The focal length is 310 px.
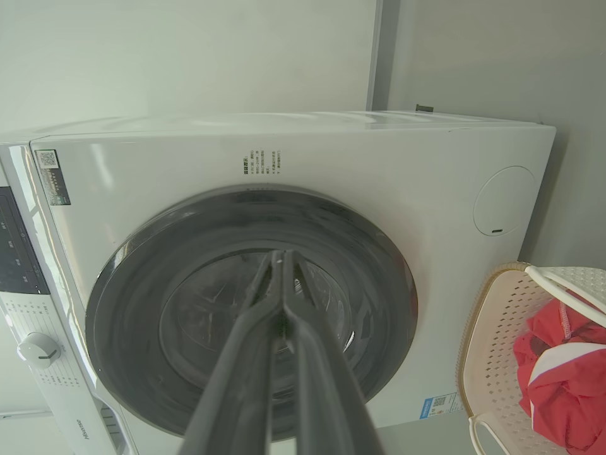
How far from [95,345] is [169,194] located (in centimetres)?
23.6

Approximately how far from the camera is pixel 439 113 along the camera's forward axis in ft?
2.63

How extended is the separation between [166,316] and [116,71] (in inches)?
31.43

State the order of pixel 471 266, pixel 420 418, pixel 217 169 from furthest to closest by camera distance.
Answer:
pixel 420 418 > pixel 471 266 > pixel 217 169

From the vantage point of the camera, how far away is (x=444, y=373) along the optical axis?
0.61 metres

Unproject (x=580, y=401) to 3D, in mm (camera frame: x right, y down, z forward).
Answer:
(333, 207, 346)

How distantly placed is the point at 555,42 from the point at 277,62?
695 millimetres

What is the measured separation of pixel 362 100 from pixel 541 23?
0.58 m

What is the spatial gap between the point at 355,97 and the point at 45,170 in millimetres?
908

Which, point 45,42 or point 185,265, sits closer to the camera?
point 185,265

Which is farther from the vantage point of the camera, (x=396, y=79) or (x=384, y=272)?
(x=396, y=79)

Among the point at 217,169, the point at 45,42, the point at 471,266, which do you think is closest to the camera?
the point at 217,169

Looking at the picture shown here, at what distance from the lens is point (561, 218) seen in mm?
497

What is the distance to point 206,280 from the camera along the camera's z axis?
478mm

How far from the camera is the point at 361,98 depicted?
3.464 ft

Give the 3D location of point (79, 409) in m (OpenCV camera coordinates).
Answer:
(-0.419, 0.339, 0.534)

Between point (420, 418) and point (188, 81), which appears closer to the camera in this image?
point (420, 418)

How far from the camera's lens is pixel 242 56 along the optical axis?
0.94 meters

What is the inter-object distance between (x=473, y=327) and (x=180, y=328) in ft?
1.53

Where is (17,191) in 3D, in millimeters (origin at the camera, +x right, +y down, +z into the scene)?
(-382, -49, 402)

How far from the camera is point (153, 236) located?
39.2 centimetres

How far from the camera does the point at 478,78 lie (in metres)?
0.67

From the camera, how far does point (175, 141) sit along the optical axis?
0.39 m
